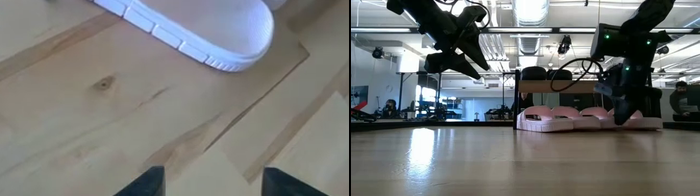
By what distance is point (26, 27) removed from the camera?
239mm

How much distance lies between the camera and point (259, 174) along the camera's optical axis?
0.877 feet

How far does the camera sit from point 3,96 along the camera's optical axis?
0.216 m

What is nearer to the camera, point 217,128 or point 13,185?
point 13,185

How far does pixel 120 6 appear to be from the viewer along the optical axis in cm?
25.7

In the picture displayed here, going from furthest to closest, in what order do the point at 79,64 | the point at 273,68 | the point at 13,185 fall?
the point at 273,68 → the point at 79,64 → the point at 13,185

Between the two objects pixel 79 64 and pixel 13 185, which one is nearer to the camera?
pixel 13 185

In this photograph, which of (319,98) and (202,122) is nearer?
(202,122)

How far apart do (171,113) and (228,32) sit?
0.081 m

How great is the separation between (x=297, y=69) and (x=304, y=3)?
0.289 feet

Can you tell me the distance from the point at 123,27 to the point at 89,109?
0.074m

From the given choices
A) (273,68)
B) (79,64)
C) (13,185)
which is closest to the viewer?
(13,185)

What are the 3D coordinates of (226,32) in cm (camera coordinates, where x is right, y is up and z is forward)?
(4.2, 5.2, 27.5)

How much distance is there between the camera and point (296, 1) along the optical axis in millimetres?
367

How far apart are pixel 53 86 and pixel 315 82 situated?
243mm

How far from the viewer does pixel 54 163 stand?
21.2 centimetres

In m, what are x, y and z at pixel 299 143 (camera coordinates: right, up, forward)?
(0.112, -0.040, 0.296)

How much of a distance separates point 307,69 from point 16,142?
0.269 meters

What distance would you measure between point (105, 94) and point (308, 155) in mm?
184

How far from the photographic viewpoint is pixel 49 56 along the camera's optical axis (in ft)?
0.777

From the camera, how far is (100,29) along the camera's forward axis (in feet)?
0.854

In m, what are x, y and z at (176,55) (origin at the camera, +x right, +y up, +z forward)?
(0.002, 0.034, 0.279)

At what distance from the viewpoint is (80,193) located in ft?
0.693
